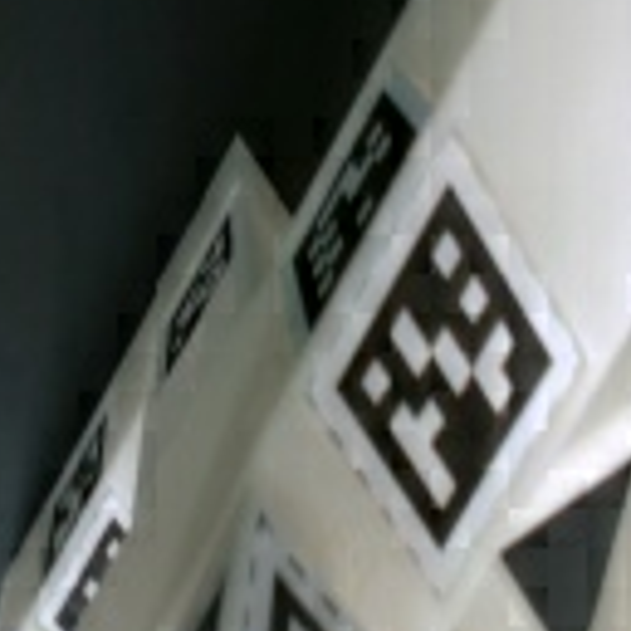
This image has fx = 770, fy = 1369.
(1) Estimate how far from the lens the point at (310, 66) is. Round it.
Solution: It's roughly 0.19 m from the lens.
(2) Are the camera and the point at (520, 335) less than 0.14 m apart? Reply YES or NO.
Solution: YES
(3) Give me the direct distance from the point at (550, 599) to the point at (520, 335). Round it.
Solution: About 0.14 m.
(4) How far does the point at (325, 207) sit from the point at (188, 105)? Round it.
Solution: ~0.09 m
(5) depth from camera for the point at (320, 511)
Round it.
Solution: Estimated at 0.09 m.
